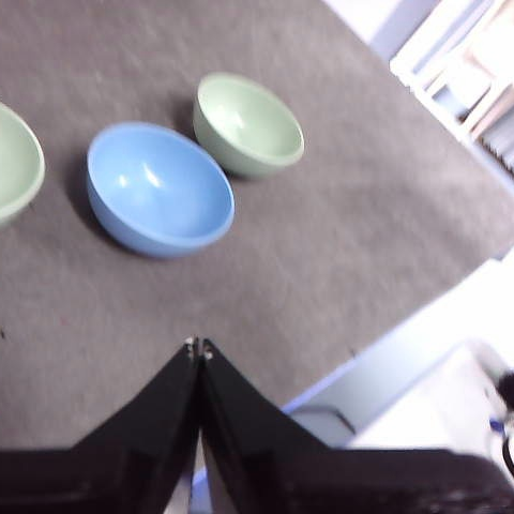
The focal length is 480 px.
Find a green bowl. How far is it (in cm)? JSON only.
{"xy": [244, 125], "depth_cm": 61.7}
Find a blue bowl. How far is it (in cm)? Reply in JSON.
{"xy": [161, 195], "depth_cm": 48.0}
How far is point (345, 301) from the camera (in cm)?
52.5
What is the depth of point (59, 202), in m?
0.435
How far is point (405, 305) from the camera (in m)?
0.567
